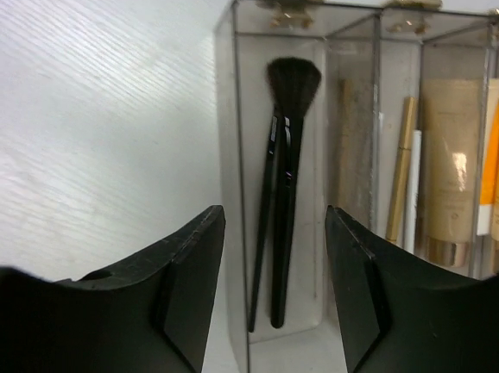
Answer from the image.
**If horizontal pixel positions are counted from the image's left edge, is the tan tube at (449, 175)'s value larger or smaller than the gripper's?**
larger

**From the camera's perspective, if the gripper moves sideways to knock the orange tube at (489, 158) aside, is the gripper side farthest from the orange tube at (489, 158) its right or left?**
left

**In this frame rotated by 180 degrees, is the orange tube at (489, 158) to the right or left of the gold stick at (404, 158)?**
left

